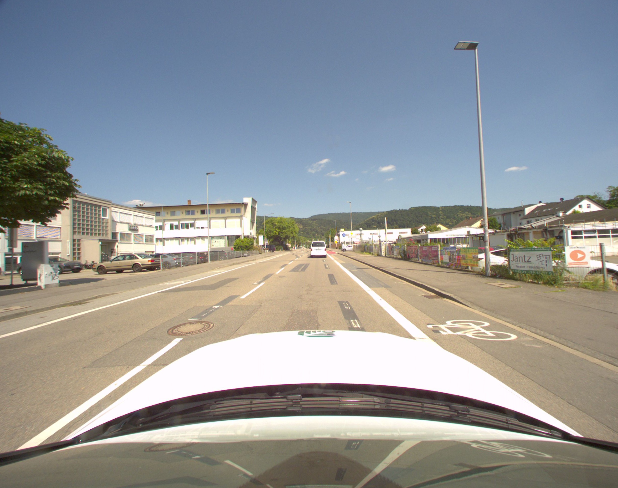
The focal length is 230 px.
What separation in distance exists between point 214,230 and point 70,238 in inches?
971

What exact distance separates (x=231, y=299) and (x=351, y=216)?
3797 centimetres

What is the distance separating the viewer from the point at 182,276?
14347 mm

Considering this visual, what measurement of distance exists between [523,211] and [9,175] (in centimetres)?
10744

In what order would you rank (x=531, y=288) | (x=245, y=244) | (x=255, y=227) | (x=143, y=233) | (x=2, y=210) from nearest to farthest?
(x=531, y=288)
(x=2, y=210)
(x=143, y=233)
(x=245, y=244)
(x=255, y=227)

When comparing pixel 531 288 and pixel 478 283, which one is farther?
pixel 478 283

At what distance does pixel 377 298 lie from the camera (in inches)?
277

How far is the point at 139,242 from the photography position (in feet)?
126

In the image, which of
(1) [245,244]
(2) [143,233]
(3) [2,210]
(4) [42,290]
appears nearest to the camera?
(3) [2,210]

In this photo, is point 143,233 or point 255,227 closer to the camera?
point 143,233

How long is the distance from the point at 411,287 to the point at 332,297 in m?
3.37

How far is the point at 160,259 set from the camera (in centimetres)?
1690

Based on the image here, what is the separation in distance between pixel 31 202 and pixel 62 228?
25.2 m

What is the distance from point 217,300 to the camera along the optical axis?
660cm

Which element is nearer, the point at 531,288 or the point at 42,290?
the point at 531,288

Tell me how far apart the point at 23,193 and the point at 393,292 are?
13240mm

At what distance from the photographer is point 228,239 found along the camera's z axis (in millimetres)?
50998

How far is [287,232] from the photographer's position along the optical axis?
73543mm

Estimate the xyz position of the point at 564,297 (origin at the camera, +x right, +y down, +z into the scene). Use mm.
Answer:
(6103, 1300, 5609)

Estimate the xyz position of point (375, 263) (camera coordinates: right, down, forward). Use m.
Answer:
(4.45, 1.48, 16.65)

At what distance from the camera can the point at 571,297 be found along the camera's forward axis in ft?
18.2

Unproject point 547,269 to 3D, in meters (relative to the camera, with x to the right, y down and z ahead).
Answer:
(7.80, 0.87, 7.69)

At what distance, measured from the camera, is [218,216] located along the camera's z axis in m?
52.2
